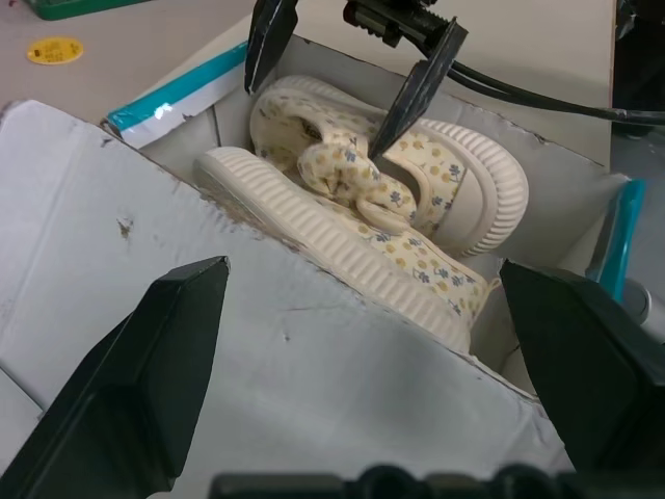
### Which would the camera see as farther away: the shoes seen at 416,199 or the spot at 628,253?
the shoes seen at 416,199

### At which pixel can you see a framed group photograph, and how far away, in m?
no framed group photograph in view

